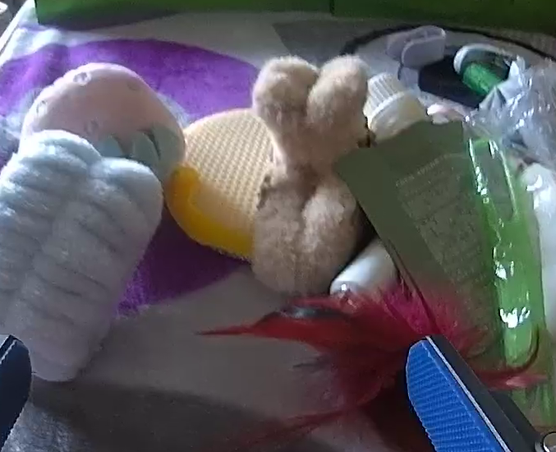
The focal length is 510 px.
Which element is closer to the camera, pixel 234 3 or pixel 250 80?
pixel 250 80

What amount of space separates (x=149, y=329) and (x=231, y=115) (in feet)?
0.402

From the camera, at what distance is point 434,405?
10.1 centimetres

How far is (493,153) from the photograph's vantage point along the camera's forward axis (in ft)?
0.614

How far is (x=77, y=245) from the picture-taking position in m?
0.138

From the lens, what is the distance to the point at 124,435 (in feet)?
0.457

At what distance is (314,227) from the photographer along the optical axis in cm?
16.8

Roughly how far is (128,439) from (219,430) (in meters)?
0.028

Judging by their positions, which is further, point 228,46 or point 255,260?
point 228,46

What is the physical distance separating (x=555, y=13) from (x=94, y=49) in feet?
1.383

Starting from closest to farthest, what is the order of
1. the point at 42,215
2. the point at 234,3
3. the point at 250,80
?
the point at 42,215 < the point at 250,80 < the point at 234,3

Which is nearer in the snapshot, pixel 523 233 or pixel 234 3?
pixel 523 233

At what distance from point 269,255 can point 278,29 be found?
265 mm

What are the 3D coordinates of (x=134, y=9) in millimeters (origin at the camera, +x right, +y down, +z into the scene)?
(-117, -180, 381)

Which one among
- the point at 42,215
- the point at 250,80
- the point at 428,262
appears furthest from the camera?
the point at 250,80

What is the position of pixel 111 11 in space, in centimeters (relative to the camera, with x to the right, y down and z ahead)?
(-13.6, -17.8, 37.7)

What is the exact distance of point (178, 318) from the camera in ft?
0.566

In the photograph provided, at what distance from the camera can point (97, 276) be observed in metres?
0.141

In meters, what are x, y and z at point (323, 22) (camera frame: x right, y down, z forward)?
(0.040, -0.167, 0.395)

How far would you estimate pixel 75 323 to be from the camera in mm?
139

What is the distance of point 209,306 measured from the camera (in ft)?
0.581

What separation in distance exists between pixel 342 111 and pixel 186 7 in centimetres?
28.4

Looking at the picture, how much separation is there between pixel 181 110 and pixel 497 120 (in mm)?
173
